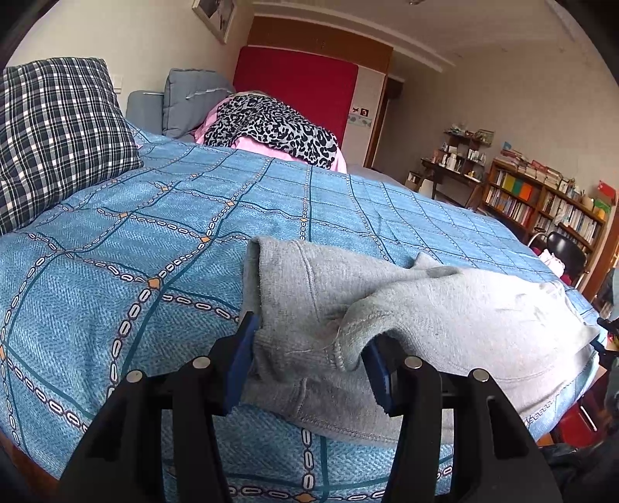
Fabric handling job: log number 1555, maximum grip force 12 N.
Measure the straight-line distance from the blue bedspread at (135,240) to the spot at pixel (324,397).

about 25.7 cm

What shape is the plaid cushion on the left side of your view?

It looks roughly square.

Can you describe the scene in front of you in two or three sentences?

My two black gripper fingers are at a piece of light grey fabric lying on a bed with a blue, denim-look cover. Cushions and a black-and-white animal-print cloth are further back on the bed. Beyond it, shelves filled with books and other items stand against a pale wall.

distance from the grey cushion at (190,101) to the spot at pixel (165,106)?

about 15.4 cm

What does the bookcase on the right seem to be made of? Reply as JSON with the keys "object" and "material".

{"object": "bookcase", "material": "wood"}

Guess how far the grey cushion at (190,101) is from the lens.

about 103.8 cm

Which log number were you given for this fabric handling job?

The log number for this job is 1555.

